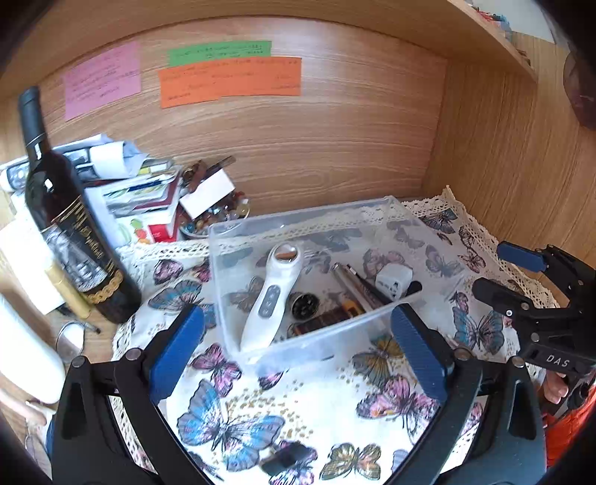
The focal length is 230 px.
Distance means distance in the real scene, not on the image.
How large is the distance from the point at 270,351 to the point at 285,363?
2.24 inches

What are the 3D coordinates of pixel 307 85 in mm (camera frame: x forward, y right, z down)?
(288, 13, -233)

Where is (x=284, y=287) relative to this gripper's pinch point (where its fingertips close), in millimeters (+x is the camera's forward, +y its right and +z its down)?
(113, -15, 15)

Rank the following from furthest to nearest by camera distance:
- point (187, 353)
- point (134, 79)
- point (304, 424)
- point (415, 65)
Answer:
1. point (415, 65)
2. point (134, 79)
3. point (304, 424)
4. point (187, 353)

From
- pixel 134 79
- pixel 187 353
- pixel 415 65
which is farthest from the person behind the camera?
pixel 415 65

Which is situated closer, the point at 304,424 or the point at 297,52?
the point at 304,424

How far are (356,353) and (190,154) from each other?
34.3 cm

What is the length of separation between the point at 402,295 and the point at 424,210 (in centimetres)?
23.9

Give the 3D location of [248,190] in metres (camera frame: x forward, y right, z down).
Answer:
(0.371, -0.084, -0.084)

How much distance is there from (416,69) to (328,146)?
0.24 m

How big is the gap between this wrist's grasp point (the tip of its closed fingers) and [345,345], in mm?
108

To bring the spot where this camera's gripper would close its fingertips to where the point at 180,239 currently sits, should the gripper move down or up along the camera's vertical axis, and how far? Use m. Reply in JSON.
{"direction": "up", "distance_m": 0.037}

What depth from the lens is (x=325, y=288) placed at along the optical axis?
27.2 centimetres

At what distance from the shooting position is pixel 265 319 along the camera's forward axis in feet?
0.71

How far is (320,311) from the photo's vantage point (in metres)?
0.25

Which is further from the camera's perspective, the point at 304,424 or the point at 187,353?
the point at 304,424

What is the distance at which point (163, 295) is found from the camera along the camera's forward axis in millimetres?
234

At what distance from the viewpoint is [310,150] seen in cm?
36.2

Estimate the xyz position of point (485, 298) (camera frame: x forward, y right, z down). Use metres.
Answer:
(0.123, 0.138, 0.042)

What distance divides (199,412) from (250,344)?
0.09 meters

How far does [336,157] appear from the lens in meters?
0.38

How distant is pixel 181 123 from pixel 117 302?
254mm

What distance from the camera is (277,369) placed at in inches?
7.52

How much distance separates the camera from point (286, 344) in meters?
0.14

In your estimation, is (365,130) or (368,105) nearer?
(368,105)

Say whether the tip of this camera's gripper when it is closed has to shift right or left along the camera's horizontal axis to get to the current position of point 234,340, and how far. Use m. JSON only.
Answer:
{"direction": "left", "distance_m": 0.064}

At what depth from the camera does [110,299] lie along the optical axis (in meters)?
0.19
